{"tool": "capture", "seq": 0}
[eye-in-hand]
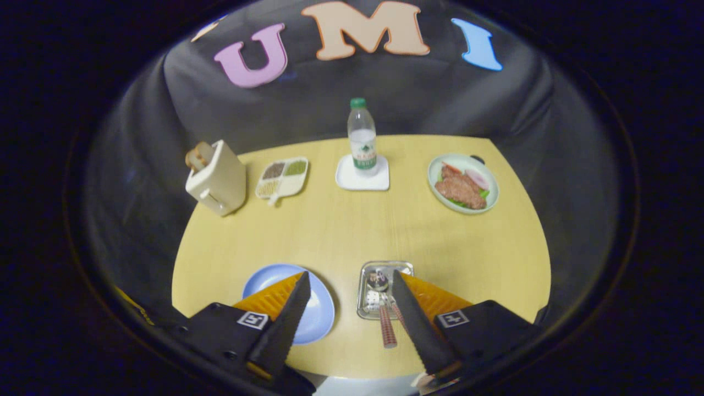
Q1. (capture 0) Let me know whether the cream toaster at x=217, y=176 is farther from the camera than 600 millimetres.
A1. Nope

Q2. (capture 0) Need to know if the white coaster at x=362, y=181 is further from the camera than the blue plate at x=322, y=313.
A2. Yep

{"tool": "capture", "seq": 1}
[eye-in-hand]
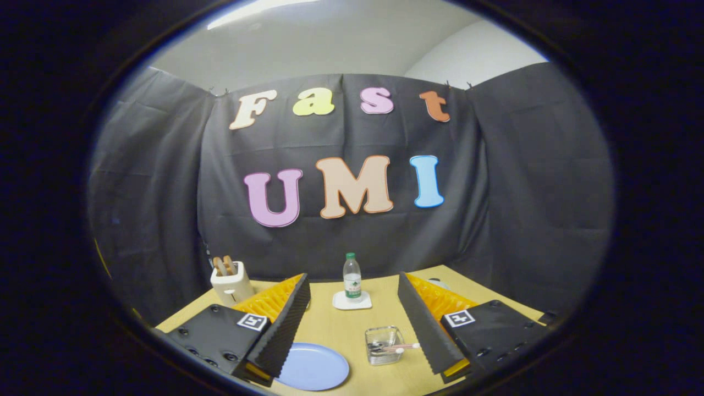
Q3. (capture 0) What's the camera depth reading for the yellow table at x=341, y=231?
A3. From where the picture was taken, the yellow table at x=341, y=231 is about 388 millimetres away.

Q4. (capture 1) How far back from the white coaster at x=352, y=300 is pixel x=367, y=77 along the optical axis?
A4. The offset in depth of pixel x=367, y=77 relative to the white coaster at x=352, y=300 is 278 millimetres.

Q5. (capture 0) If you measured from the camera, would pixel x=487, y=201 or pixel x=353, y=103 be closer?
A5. The nearer to the camera, of pixel x=487, y=201 and pixel x=353, y=103, is pixel x=353, y=103.

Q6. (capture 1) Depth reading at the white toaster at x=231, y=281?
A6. From where the picture was taken, the white toaster at x=231, y=281 is about 415 millimetres away.

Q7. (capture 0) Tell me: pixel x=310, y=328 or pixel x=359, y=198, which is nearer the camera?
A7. Weighing pixel x=310, y=328 against pixel x=359, y=198 for camera distance, the nearer is pixel x=310, y=328.

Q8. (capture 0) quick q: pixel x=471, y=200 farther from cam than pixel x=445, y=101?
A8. Nope

